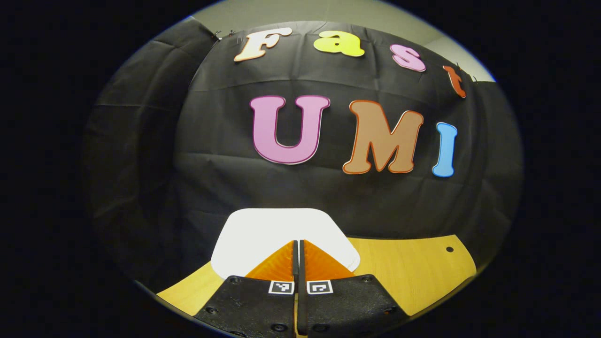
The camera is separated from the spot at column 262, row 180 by 59 centimeters.
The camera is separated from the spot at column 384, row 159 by 48 centimeters.
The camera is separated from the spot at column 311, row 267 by 9 centimeters.
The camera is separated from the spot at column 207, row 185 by 61 centimeters.
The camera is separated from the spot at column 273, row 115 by 51 centimeters.
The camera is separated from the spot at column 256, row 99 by 51 centimeters.
